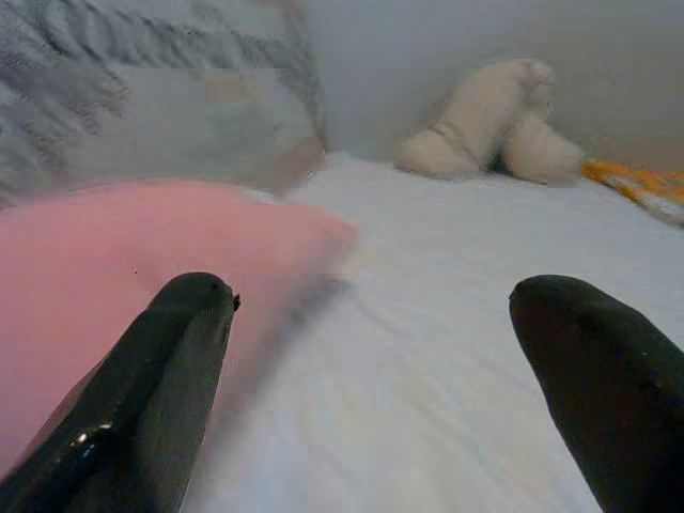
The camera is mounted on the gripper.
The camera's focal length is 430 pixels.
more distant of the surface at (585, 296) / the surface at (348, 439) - The surface at (348, 439).
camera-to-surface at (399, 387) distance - 355 mm.
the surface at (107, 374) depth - 62 mm.
